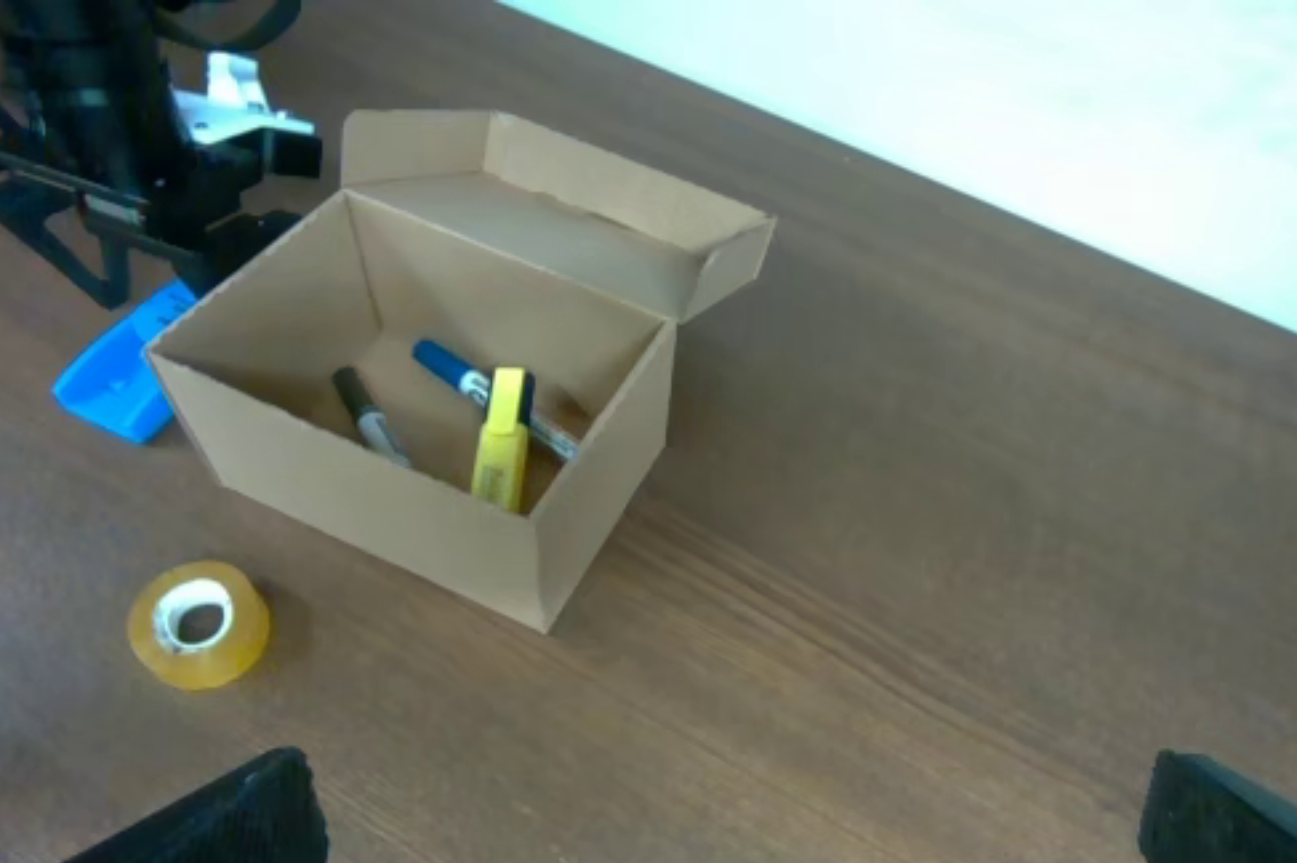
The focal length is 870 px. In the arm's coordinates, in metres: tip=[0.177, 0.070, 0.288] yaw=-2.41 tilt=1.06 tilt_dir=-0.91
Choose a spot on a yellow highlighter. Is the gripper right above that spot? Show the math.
Yellow highlighter: at (502, 448)
Going straight down, the gripper lands: below the image
Error right in the image ≈ -0.091 m
Error up in the image ≈ 0.246 m
Image right, in the arm's axes = (cos(yaw), sin(yaw)) = (cos(-2.41), sin(-2.41)) = (-0.744, -0.668)
Image up, in the arm's axes = (-sin(yaw), cos(yaw)) = (0.668, -0.744)
Move = error right × image right + error up × image up = -0.091 × (-0.744, -0.668) + 0.246 × (0.668, -0.744) = (0.232, -0.122) m
New position = tip + move = (0.177, 0.070) + (0.232, -0.122) = (0.409, -0.052) m
Length of the move = √(0.232² + (-0.122)²) = 0.262 m
Lined up (within 0.02 m)? 0.262 ≥ 0.02, so no
